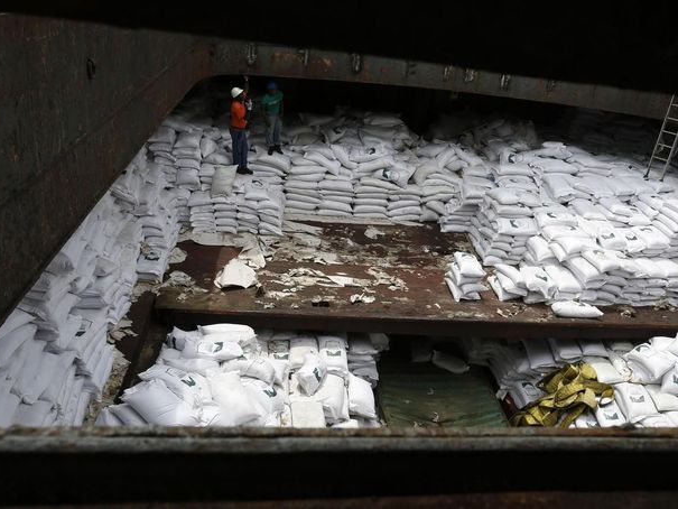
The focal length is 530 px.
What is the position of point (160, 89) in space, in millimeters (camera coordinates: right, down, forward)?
(-1461, -1357, 4408)

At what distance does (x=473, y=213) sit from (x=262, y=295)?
3412 millimetres

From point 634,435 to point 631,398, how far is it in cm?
497

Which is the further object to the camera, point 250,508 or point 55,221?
point 55,221

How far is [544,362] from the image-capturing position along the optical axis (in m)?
6.21

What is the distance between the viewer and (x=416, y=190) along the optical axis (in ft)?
25.3

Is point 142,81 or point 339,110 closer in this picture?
point 142,81

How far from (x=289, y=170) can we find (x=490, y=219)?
2810mm

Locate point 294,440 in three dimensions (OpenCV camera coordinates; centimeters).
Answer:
(-10, 41, 117)

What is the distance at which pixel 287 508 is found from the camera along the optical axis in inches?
46.3

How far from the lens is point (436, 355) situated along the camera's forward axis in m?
6.90

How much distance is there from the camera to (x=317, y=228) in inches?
289

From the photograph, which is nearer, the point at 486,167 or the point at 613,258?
the point at 613,258

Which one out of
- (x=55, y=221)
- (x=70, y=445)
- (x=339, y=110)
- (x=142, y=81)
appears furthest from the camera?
(x=339, y=110)

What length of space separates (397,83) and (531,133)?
2.72m

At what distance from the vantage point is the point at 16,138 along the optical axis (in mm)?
2232

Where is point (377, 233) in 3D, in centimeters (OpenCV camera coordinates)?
(53, -29, 741)

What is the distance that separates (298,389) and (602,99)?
601cm

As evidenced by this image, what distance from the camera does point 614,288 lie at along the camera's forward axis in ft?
20.6

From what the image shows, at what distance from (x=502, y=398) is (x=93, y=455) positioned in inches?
246

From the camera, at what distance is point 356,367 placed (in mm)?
6063

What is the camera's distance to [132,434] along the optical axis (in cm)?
113

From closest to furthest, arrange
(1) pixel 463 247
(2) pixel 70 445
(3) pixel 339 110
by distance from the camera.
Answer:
1. (2) pixel 70 445
2. (1) pixel 463 247
3. (3) pixel 339 110
